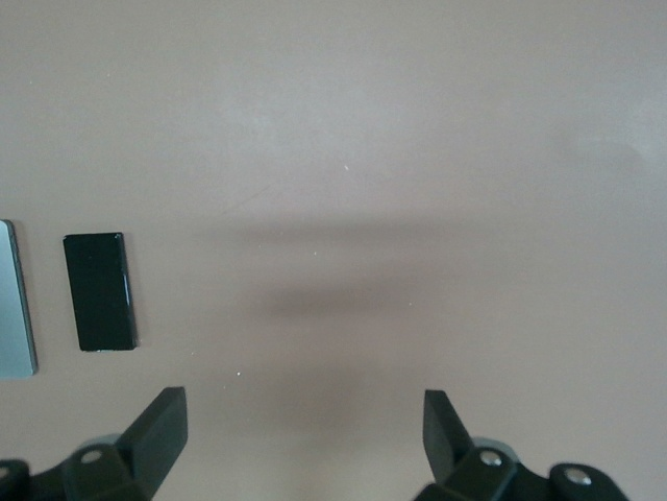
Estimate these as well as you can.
Prompt: how far away is the phone near (96, 260) from the camera in this shot
Answer in centimetres.
Response: 51.6 centimeters

Prompt: How wide does the hand have to open to take the phone near (96, 260), in centimetres?
Response: 7.7 centimeters

Prompt: Give me the longest visible dimension of the phone near (96, 260). Answer in centimetres.
Response: 15.7 centimeters

